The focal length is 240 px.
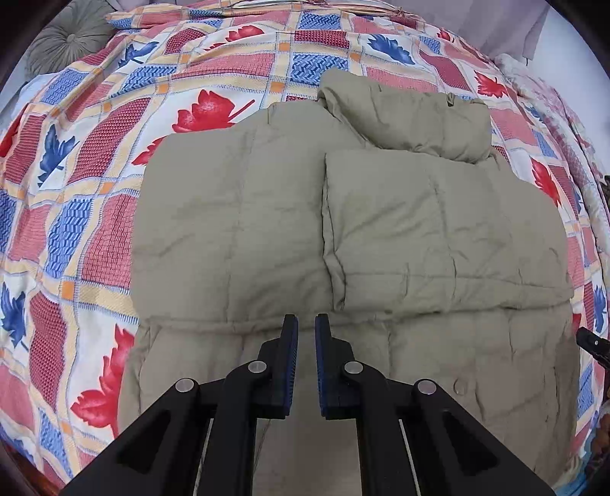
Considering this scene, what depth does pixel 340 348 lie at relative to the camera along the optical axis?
8.7cm

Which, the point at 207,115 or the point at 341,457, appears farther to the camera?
the point at 207,115

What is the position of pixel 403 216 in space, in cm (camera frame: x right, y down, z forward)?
(7.7, -3.5, 17.5)

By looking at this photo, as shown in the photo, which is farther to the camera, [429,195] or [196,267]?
[429,195]

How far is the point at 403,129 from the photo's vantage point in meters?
0.206

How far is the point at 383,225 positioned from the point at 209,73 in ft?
1.057

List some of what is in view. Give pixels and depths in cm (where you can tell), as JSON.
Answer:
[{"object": "quilted jacket", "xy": [236, 229], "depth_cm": 15.7}, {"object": "hood", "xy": [412, 118], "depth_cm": 20.6}, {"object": "snap button", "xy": [459, 388], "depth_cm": 14.4}, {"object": "bed", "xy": [88, 214]}]

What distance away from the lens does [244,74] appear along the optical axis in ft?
0.805

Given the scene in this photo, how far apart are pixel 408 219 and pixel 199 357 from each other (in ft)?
0.611

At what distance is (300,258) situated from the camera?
156 millimetres

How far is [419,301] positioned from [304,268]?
89 millimetres

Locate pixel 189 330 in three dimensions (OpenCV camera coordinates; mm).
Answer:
(-81, 48, 143)

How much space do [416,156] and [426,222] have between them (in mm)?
67

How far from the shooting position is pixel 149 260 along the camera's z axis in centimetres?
15.0

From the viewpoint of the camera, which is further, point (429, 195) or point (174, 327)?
point (429, 195)

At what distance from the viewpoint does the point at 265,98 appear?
254mm

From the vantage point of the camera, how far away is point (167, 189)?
16.6 cm

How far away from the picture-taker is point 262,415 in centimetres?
6.1
